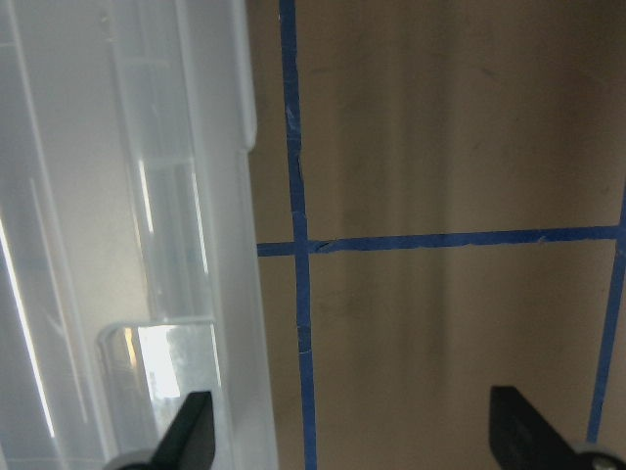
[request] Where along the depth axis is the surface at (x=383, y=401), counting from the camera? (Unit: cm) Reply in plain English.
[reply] From where the picture was taken, the surface at (x=383, y=401) is about 36.7 cm away.
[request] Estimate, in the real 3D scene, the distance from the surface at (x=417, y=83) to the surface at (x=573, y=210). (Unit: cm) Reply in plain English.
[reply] A string stretched from the surface at (x=417, y=83) to the surface at (x=573, y=210) would measure 14.7 cm.
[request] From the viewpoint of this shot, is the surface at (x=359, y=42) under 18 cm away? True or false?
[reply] False
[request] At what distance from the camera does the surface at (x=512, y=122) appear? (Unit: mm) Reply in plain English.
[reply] Seen from the camera, the surface at (x=512, y=122) lies at a depth of 309 mm.
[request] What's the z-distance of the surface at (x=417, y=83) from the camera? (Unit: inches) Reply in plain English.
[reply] Measured from the camera, the surface at (x=417, y=83) is 11.8 in away.
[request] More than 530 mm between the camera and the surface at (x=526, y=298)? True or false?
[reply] False
